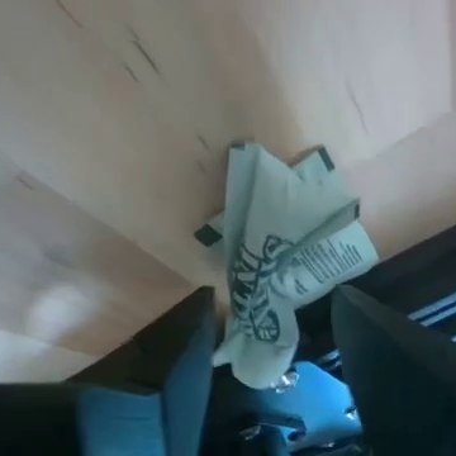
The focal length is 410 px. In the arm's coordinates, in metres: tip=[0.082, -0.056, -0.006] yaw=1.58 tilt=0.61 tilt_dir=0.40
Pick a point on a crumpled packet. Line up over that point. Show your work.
Crumpled packet: at (280, 253)
Going straight down, the gripper lands at: (276, 300)
Error right in the picture: about 0.002 m
Error up in the picture: about 0.014 m
Picture right, in the arm's axes = (cos(yaw), sin(yaw)) = (cos(1.58), sin(1.58)) = (-0.009, 1.000)
Picture up, in the arm's axes = (-sin(yaw), cos(yaw)) = (-1.000, -0.009)
Move = error right * picture right + error up * picture up = 0.002 * (-0.009, 1.000) + 0.014 * (-1.000, -0.009) = (-0.014, 0.002) m
Target = tip + move = (0.082, -0.056) + (-0.014, 0.002) = (0.068, -0.054) m
Distance to move = sqrt((-0.014)^2 + 0.002^2) = 0.014 m
Lined up already (within 0.02 m)? 0.014 < 0.02, so yes
